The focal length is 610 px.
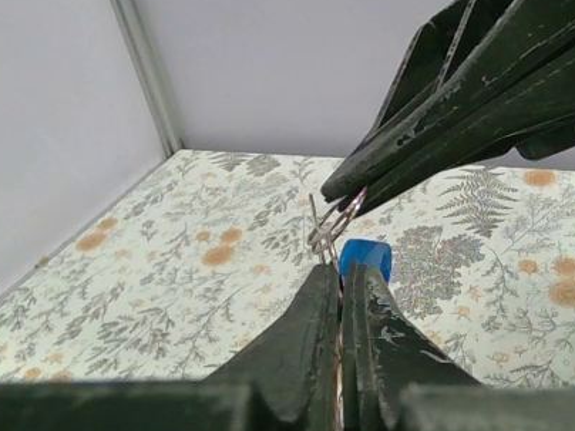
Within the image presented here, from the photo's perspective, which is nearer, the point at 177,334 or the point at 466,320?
the point at 466,320

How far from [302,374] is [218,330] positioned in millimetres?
577

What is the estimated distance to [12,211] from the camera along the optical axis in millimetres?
823

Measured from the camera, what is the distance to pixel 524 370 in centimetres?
50.8

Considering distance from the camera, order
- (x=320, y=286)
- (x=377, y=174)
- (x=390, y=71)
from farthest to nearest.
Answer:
(x=390, y=71), (x=377, y=174), (x=320, y=286)

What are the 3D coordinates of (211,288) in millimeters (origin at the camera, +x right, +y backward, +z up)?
(-84, -709, -82)

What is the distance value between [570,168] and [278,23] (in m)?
0.440

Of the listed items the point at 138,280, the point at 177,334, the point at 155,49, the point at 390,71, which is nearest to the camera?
the point at 177,334

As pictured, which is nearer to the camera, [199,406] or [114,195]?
[199,406]

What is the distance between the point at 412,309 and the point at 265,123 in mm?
457

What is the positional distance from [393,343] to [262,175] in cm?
81.6

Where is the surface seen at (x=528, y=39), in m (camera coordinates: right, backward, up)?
(0.057, -0.139, 0.042)

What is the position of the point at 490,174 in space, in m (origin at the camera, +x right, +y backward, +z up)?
(0.264, -0.772, 0.054)

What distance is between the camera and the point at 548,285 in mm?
583

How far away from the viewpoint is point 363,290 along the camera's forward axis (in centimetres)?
11.8

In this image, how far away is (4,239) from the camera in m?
0.819

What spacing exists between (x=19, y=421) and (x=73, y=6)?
929mm

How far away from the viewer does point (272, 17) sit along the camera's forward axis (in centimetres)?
84.7

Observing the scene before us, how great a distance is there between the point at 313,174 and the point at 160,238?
0.745ft

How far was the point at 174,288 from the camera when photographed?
725 millimetres

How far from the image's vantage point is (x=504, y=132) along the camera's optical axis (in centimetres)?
14.6

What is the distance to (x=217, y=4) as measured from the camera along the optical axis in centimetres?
87.5

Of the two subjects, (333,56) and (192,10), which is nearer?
(333,56)
